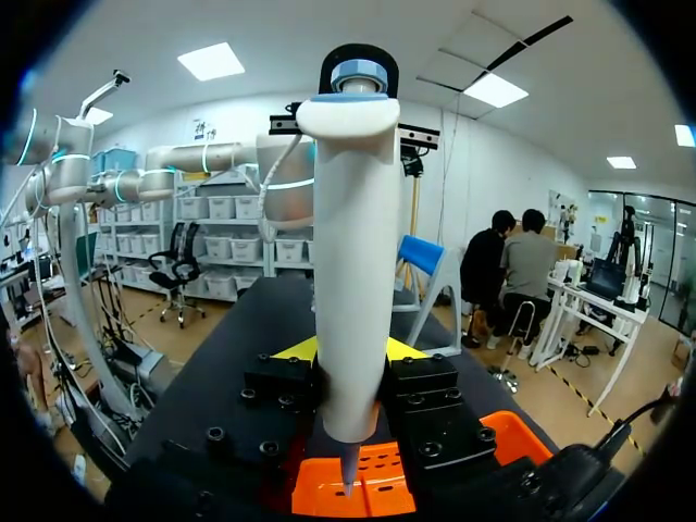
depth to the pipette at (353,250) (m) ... 0.064
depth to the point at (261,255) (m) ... 2.264
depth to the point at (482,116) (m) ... 2.454
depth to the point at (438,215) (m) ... 2.799
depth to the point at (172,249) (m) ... 1.863
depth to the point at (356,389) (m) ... 0.079
